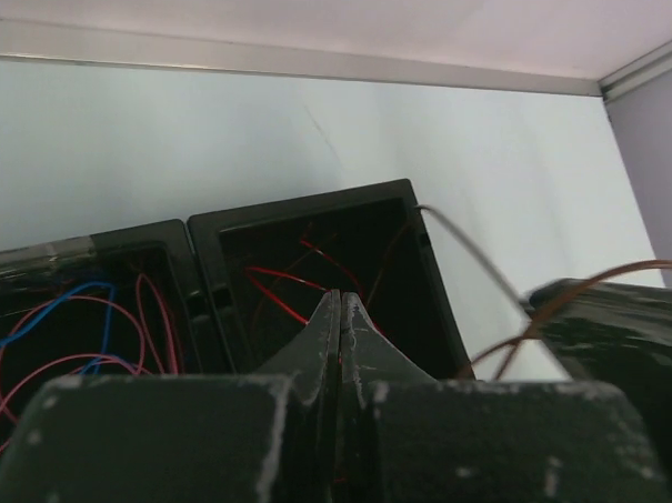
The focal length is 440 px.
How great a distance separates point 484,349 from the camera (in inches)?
13.47

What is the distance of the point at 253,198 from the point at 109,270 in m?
0.12

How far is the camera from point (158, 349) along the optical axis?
0.22m

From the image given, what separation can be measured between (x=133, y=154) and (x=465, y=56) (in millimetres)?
329

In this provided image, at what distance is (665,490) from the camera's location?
2.9 centimetres

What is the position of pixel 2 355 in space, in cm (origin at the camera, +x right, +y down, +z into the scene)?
(-14.4, 4.5, 18.9)

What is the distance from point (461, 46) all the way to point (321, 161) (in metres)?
0.20

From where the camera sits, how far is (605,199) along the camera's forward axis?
498 millimetres

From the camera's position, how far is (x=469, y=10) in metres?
0.34

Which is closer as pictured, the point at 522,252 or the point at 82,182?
the point at 82,182

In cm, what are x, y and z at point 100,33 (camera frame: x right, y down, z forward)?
(-14.2, -13.1, 26.2)

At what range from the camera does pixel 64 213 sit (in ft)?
0.72

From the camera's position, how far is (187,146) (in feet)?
0.86

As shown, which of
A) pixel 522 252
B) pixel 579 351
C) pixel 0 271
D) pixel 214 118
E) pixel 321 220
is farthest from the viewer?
pixel 522 252

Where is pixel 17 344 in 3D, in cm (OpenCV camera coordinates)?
(-14.1, 4.1, 19.3)

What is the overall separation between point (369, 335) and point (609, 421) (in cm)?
7.5

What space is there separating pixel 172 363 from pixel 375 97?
25.4 cm

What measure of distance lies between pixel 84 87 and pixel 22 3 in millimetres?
52

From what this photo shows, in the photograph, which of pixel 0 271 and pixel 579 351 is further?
pixel 0 271

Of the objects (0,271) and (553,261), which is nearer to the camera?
(0,271)

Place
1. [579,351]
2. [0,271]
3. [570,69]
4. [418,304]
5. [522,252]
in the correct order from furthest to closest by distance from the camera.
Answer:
1. [570,69]
2. [522,252]
3. [418,304]
4. [0,271]
5. [579,351]

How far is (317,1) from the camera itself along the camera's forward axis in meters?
0.29

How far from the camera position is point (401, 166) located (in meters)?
0.34
